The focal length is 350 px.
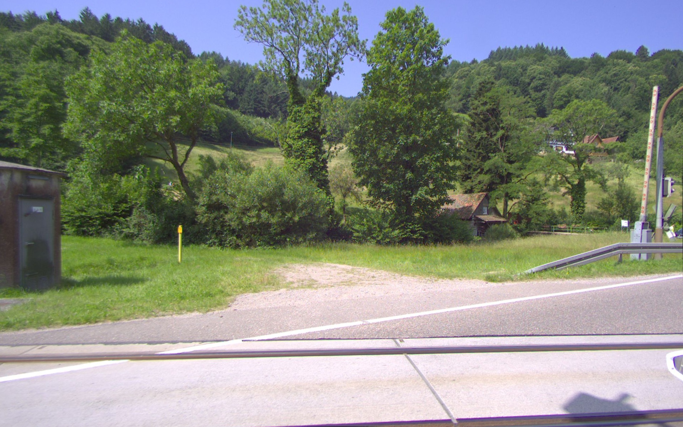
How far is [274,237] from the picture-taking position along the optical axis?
63.2ft

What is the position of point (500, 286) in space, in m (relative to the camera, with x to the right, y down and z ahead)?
(3.21, 1.38, 7.17)

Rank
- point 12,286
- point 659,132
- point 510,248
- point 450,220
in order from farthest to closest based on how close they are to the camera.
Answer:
point 450,220
point 510,248
point 659,132
point 12,286

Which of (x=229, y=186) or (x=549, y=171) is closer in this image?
(x=229, y=186)

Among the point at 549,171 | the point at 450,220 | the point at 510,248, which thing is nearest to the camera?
the point at 510,248

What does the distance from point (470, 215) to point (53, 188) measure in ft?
165

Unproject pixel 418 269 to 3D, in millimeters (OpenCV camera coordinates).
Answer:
(2094, 1437, 9842)

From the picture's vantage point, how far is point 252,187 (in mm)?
18214

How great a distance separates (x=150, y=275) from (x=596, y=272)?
11150 millimetres

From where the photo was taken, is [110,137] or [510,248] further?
[510,248]

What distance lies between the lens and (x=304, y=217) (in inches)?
751

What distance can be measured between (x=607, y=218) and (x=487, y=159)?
2912cm

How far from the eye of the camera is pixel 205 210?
2253cm

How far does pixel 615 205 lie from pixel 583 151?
11.8 meters

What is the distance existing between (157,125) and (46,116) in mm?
14465

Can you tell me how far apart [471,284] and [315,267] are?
193 inches

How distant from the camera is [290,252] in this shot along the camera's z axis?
16.7 meters

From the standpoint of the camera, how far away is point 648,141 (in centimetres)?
1156

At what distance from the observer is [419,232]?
28.9 meters

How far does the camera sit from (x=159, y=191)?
2760 centimetres

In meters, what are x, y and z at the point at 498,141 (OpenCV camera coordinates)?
(23.67, -10.95, 53.81)

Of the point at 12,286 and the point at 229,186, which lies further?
the point at 229,186

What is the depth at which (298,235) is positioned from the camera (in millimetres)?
18383
